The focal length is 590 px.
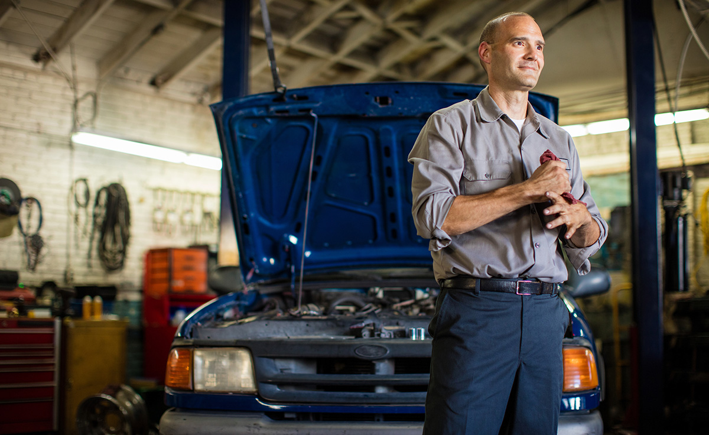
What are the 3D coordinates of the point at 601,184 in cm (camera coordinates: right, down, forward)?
(319, -43, 756)

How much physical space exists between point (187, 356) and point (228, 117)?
105 cm

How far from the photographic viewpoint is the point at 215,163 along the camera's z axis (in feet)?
28.0

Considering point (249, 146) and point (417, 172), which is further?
point (249, 146)

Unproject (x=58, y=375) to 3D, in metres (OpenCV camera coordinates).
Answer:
(-2.56, 1.37, 5.06)

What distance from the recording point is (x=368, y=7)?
6.61m

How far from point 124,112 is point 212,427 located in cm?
668

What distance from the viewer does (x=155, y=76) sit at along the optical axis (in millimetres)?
7992

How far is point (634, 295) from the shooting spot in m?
4.19

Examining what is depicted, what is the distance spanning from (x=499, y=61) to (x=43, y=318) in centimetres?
485

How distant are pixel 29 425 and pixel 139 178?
3.91 metres

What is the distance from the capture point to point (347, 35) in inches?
289

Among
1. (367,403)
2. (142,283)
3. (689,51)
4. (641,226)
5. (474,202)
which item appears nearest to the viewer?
(474,202)

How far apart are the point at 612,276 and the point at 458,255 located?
616 centimetres

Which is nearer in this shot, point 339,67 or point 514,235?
point 514,235

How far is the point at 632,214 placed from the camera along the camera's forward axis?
4.16 meters

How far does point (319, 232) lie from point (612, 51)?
5379mm

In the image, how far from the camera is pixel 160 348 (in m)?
6.39

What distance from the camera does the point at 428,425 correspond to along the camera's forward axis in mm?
1331

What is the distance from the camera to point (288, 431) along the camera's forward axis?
1.98m

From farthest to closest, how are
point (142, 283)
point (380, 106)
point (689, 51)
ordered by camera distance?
point (142, 283)
point (689, 51)
point (380, 106)

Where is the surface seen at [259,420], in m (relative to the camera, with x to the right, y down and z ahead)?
(-0.33, 0.70, 2.02)

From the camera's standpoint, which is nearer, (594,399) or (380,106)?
(594,399)
